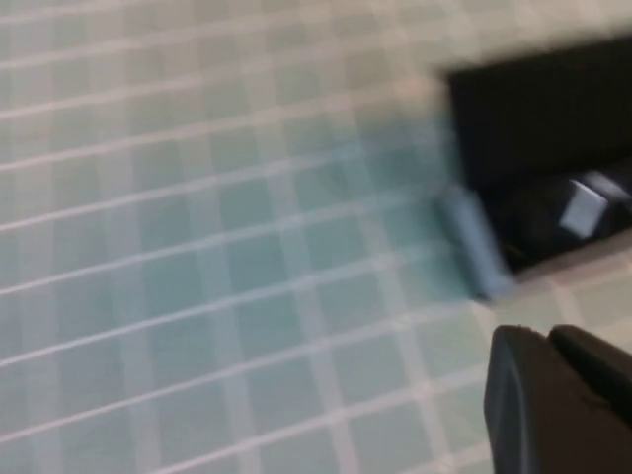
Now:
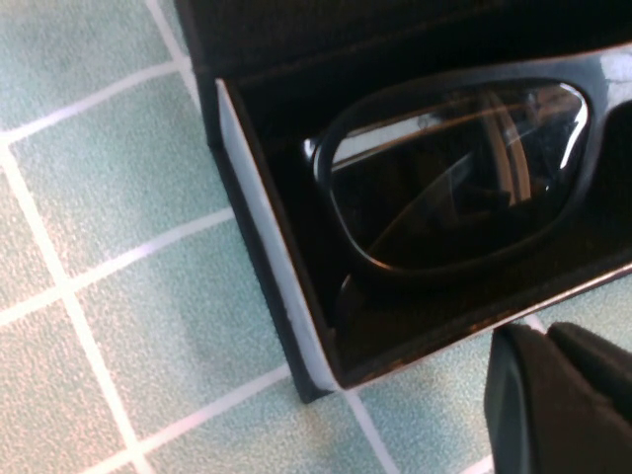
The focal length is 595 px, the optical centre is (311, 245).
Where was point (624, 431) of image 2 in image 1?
on the gripper
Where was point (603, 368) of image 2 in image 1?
on the gripper
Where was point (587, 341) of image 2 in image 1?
on the gripper
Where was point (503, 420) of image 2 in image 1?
on the gripper
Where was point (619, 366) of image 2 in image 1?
on the gripper
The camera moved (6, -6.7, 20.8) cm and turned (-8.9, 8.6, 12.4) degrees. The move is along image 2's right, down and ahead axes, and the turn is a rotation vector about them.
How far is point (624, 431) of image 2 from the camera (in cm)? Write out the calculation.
Match in image 1: it moves with the camera, so can't triangulate
Depth by eye ≈ 7.7 cm
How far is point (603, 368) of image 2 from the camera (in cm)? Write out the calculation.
Match in image 1: it moves with the camera, so can't triangulate
Depth by eye ≈ 9.3 cm
